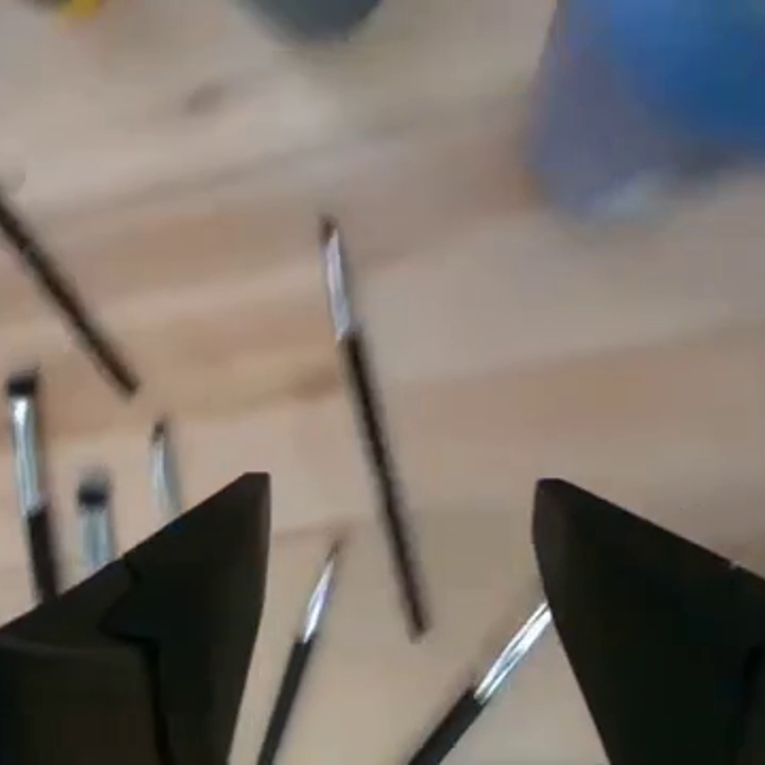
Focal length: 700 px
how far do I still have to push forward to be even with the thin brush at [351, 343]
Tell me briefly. The thin brush at [351, 343]: 12.0 cm.
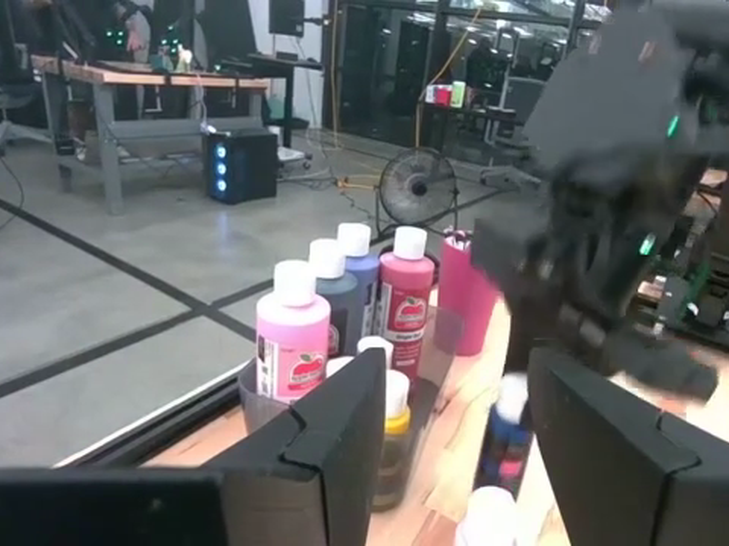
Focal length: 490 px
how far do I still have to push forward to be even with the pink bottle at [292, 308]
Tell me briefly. The pink bottle at [292, 308]: 20.1 cm.
